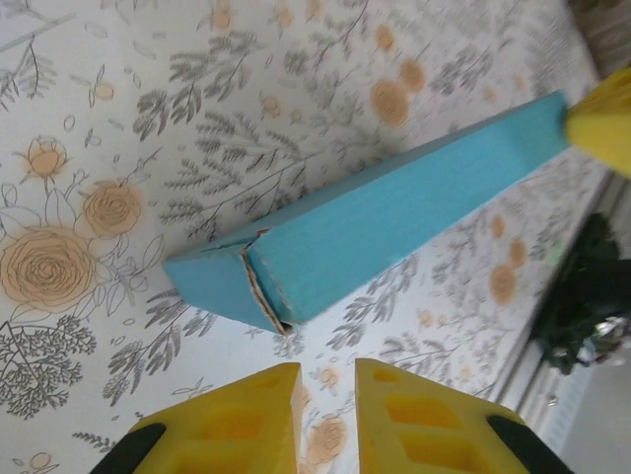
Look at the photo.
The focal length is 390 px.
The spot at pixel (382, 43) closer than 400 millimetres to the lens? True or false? true
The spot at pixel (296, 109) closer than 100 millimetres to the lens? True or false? false
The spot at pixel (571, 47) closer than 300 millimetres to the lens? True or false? false
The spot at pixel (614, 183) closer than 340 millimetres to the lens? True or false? false
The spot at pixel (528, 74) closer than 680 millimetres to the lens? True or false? true
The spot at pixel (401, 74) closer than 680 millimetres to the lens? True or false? true
